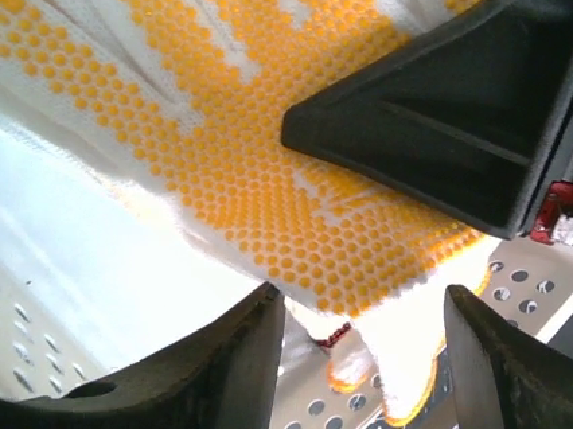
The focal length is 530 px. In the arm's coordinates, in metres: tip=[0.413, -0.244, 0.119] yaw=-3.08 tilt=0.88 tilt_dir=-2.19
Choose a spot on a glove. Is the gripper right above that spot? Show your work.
Glove: at (163, 35)
Going straight down, the gripper lands at: (362, 294)
Error right in the picture ≈ -0.034 m
Error up in the picture ≈ 0.073 m
Picture right, in the arm's axes = (cos(yaw), sin(yaw)) = (cos(-3.08), sin(-3.08)) = (-0.998, -0.062)
Picture up, in the arm's axes = (-sin(yaw), cos(yaw)) = (0.062, -0.998)
Move = error right · picture right + error up · picture up = -0.034 · (-0.998, -0.062) + 0.073 · (0.062, -0.998) = (0.038, -0.071) m
Target = tip + move = (0.413, -0.244) + (0.038, -0.071) = (0.451, -0.315) m
Length of the move = √(0.038² + (-0.071)²) = 0.081 m
Lined up (within 0.02 m)? 0.081 ≥ 0.02, so no
